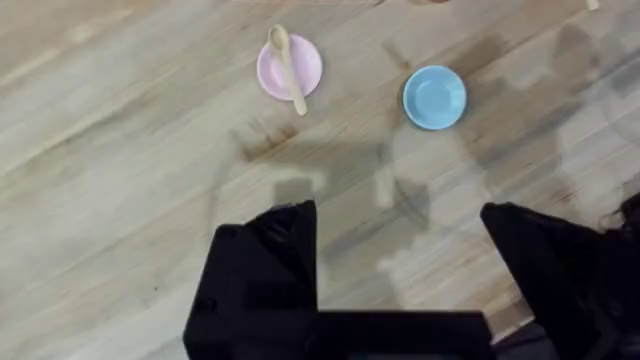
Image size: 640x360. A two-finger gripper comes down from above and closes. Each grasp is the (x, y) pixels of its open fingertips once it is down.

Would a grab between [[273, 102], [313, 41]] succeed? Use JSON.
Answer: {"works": true}

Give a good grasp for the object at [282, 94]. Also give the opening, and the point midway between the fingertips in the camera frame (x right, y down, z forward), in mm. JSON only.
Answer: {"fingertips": [[253, 75], [326, 68]], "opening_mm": 90, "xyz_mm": [-34, -138, 451]}

